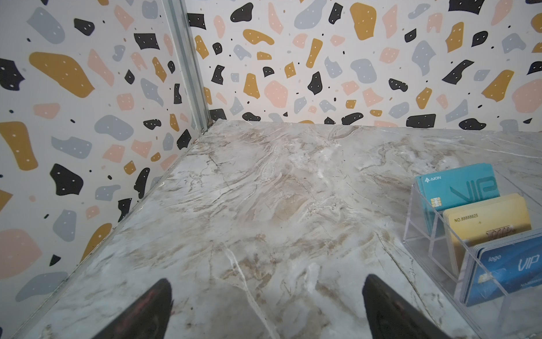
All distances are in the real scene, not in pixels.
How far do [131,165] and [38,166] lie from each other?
0.121 m

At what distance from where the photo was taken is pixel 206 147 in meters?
0.408

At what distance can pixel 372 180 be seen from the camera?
0.310m

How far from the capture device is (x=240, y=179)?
1.055 ft

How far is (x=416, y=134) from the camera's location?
414 mm

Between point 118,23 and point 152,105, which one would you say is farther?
point 152,105

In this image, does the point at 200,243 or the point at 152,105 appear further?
the point at 152,105

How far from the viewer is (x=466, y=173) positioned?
0.207 m

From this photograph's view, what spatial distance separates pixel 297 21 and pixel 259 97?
16.2 cm

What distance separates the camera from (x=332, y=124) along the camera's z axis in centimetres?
46.5

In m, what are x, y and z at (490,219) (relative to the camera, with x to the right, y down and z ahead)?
(0.199, 0.042, 0.180)

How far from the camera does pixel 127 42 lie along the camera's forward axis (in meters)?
0.327

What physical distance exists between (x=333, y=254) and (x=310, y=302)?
0.185ft

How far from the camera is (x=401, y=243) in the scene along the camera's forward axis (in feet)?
0.728

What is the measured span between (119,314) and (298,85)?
1.530 feet

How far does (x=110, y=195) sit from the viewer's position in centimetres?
30.7

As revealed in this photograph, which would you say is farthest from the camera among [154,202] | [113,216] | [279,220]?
[113,216]

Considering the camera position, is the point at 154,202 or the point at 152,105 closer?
the point at 154,202

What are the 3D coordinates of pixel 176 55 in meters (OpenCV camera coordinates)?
(-0.209, -0.233, 0.438)

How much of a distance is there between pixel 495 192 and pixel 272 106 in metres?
0.404

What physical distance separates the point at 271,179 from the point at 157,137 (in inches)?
10.15

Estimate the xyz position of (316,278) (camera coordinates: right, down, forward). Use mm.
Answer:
(46, 104, 196)

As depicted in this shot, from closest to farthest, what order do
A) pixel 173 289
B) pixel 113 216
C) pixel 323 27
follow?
pixel 173 289 < pixel 113 216 < pixel 323 27
